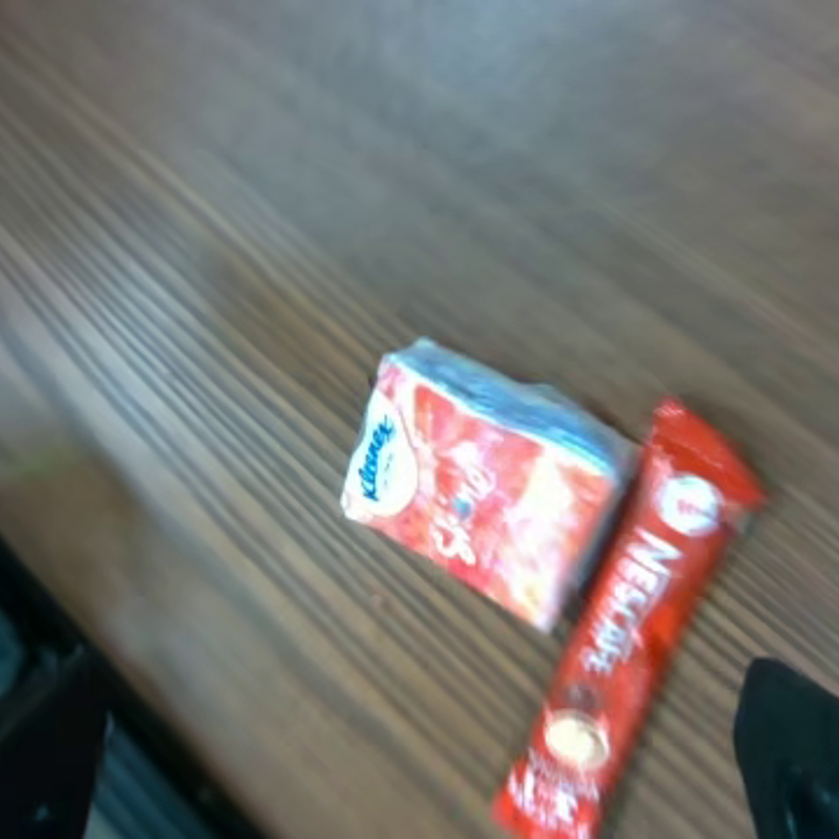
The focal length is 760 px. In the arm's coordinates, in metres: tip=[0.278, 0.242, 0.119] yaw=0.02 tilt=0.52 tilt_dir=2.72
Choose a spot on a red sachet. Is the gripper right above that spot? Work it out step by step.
Red sachet: pixel (695, 499)
Where the gripper would land: (629, 467)
Error right in the picture ≈ 0.018 m
Error up in the picture ≈ -0.005 m
Picture right, in the arm's axes = (cos(yaw), sin(yaw)) = (cos(0.02), sin(0.02)) = (1.000, 0.020)
Picture up, in the arm's axes = (-sin(yaw), cos(yaw)) = (-0.020, 1.000)
Move = error right * picture right + error up * picture up = 0.018 * (1.000, 0.020) + (-0.005) * (-0.020, 1.000) = (0.018, -0.005) m
New position = tip + move = (0.278, 0.242) + (0.018, -0.005) = (0.296, 0.237) m
Distance to move = sqrt(0.018^2 + (-0.005)^2) = 0.019 m
Lined up (within 0.02 m)? 0.019 < 0.02, so yes
